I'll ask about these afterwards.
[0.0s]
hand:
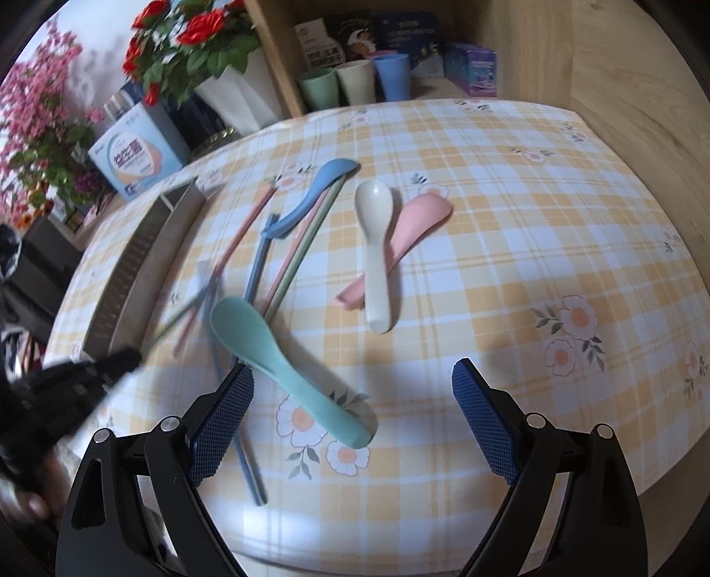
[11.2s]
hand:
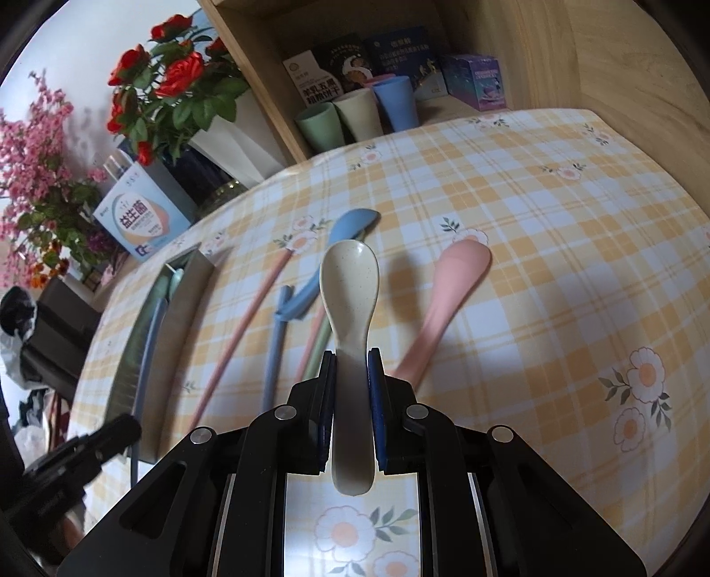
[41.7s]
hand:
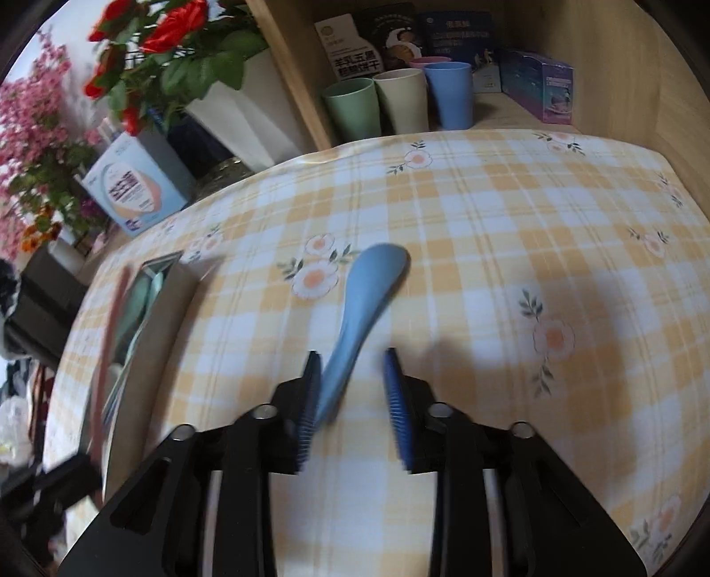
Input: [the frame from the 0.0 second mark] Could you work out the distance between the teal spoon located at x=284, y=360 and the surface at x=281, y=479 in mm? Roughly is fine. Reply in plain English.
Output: In the real scene, the teal spoon located at x=284, y=360 and the surface at x=281, y=479 are separated by 83 mm, point to point.
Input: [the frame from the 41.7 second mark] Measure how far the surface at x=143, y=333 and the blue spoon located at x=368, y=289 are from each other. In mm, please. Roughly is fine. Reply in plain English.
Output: The vector from the surface at x=143, y=333 to the blue spoon located at x=368, y=289 has a length of 199 mm.
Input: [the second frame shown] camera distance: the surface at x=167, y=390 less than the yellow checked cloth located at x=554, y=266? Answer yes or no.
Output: no
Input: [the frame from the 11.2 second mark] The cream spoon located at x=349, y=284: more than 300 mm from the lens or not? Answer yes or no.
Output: no
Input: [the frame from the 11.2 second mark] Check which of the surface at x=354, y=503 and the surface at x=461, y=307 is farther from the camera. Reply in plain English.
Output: Ranking the surface at x=354, y=503 and the surface at x=461, y=307 by depth, the farther comes out as the surface at x=461, y=307.
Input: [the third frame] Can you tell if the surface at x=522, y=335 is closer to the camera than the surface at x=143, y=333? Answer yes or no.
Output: yes
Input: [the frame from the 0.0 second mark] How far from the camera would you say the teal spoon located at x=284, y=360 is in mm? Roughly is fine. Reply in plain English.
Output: Along the camera's viewing axis, the teal spoon located at x=284, y=360 is 172 mm out.
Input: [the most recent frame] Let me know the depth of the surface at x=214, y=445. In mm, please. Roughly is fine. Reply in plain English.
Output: The distance between the camera and the surface at x=214, y=445 comes out to 67 mm.
